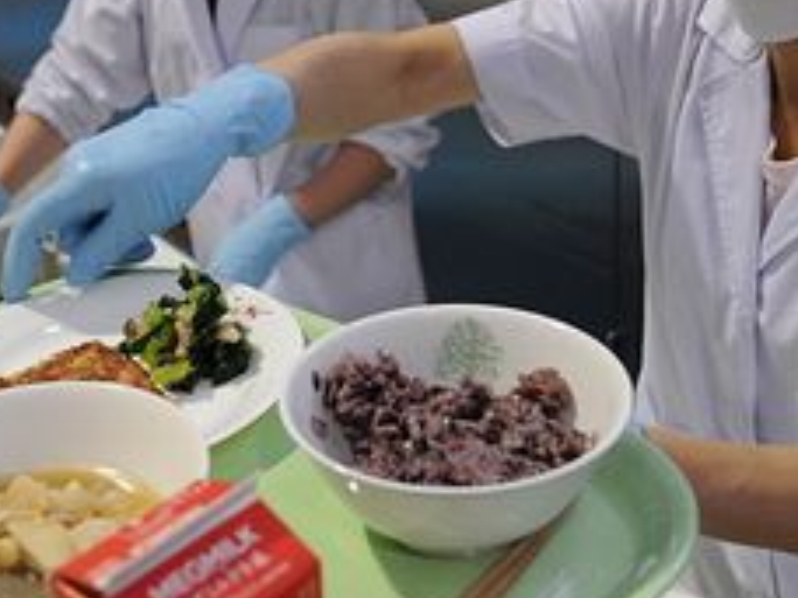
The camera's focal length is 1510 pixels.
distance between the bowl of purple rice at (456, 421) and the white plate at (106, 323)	13in
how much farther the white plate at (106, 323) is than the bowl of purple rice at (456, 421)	10in
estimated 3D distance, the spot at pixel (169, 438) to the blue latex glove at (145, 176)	13in
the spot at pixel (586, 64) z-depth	38in
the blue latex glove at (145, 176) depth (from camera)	37in
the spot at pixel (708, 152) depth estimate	35in
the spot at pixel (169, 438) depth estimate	26in
